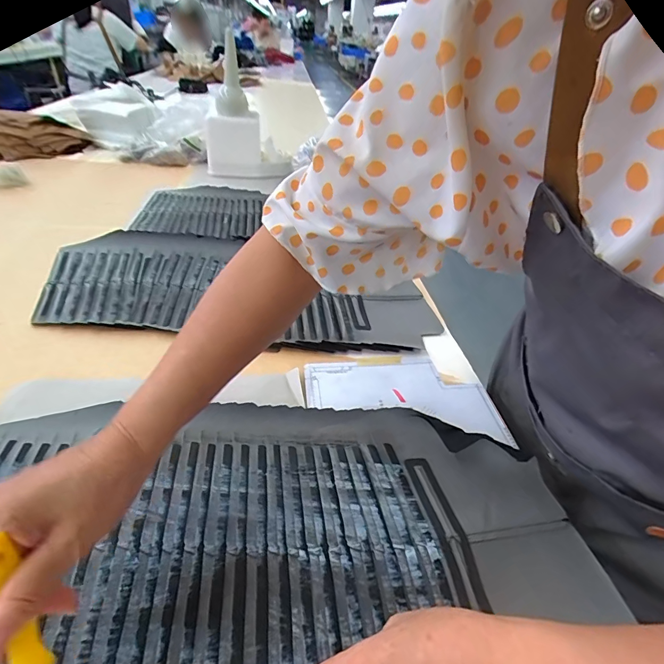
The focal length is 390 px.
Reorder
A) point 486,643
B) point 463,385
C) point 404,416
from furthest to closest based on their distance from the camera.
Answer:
point 463,385
point 404,416
point 486,643

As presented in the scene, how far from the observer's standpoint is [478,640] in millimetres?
220

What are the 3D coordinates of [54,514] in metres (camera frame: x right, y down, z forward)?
(-0.164, 0.108, 0.230)

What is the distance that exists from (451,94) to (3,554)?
0.347 metres

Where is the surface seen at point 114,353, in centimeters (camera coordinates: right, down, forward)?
(-30.0, 3.0, 53.9)

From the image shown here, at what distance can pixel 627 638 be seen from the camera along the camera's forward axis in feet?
0.657

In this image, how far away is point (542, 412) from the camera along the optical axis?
408 millimetres

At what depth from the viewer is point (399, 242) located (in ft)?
1.149

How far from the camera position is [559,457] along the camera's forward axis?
416 millimetres

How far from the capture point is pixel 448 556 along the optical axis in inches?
13.78

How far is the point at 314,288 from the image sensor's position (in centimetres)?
36.4

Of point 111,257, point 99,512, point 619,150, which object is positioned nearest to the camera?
point 619,150

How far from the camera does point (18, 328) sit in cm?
55.2

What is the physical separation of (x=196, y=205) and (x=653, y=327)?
93.2 centimetres

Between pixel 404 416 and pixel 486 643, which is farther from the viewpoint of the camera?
pixel 404 416

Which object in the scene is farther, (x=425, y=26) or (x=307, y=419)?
(x=307, y=419)

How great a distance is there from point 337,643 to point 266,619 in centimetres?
5.8

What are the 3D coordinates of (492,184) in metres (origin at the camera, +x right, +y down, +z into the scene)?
(0.109, -0.101, 0.265)

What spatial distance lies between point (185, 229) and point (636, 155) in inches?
31.90

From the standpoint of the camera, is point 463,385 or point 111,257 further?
point 111,257

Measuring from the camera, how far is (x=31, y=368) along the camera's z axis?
19.84 inches

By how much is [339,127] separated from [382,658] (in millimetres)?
344

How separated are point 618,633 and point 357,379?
368 mm
